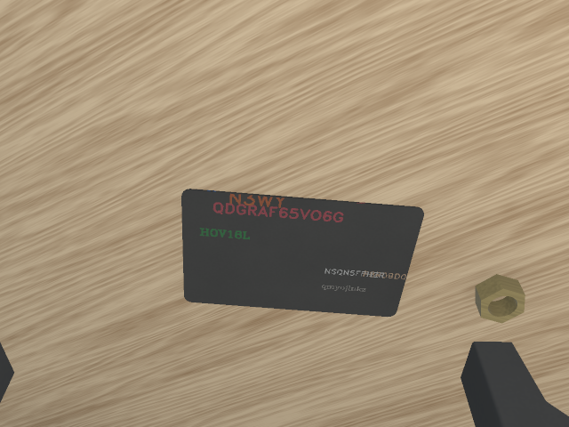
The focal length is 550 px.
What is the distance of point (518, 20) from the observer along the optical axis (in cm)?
15.7

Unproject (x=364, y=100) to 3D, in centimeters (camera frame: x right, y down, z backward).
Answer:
(2.5, -3.5, -17.1)

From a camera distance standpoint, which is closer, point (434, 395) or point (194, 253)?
point (194, 253)

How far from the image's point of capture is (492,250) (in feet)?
0.67

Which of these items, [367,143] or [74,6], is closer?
[74,6]

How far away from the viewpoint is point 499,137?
0.585 feet

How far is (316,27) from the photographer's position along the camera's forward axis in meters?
0.16

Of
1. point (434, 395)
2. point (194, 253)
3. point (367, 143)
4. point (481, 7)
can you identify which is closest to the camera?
point (481, 7)

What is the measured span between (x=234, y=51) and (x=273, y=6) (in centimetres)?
1.7

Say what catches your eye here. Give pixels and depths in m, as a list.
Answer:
- nut (502,305): 0.216 m
- card (296,252): 0.206 m

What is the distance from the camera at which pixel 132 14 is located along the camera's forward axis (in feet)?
0.52

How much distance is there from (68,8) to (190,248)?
0.298 feet

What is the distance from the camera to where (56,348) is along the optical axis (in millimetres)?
240

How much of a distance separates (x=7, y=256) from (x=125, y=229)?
0.164 ft

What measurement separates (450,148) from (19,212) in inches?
6.03

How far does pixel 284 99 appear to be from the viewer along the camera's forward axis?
172 mm

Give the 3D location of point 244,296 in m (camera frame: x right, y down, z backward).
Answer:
(-0.016, 0.033, -0.219)

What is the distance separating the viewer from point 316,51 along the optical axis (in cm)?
16.3
